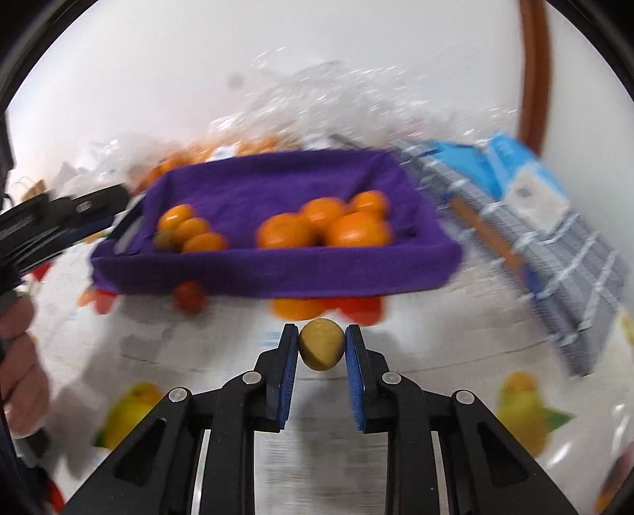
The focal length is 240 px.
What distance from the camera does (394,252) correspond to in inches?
5.90

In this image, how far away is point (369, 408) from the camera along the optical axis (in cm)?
6.9

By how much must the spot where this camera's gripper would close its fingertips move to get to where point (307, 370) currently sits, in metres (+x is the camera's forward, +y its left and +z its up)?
(0.005, 0.009, -0.022)

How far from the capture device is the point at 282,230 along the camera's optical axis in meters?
0.17

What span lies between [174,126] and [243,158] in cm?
28.1

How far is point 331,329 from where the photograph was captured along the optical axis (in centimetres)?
10.6

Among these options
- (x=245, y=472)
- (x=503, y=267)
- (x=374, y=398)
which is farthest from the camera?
(x=503, y=267)

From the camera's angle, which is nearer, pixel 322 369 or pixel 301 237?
pixel 322 369

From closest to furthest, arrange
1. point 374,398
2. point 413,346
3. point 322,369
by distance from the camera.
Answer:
point 374,398 → point 322,369 → point 413,346

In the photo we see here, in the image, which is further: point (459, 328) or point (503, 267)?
point (503, 267)

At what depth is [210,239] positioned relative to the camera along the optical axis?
17.7 cm

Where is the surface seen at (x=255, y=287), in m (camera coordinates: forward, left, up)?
(0.166, 0.046, -0.012)

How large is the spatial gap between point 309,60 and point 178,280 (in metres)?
0.43

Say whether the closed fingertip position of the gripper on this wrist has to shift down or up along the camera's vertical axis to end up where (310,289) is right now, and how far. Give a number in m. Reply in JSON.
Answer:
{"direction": "up", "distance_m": 0.023}

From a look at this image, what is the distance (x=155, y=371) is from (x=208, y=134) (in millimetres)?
431

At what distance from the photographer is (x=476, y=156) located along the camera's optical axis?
28.9 centimetres

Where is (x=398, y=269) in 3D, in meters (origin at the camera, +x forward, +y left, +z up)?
(0.156, -0.051, 0.001)

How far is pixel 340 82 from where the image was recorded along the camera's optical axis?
0.34m

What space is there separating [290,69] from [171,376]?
48.9 cm

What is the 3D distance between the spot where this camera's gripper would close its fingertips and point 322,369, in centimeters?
2.3

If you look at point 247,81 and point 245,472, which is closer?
point 245,472

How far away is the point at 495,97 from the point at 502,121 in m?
0.06

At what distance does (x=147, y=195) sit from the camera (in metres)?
0.25

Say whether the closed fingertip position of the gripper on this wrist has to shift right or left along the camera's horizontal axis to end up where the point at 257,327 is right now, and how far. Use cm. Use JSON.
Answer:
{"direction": "left", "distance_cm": 4.3}

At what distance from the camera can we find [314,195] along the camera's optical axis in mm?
256

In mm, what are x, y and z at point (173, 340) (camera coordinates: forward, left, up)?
(147, 106, -51)

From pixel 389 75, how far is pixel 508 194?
322 millimetres
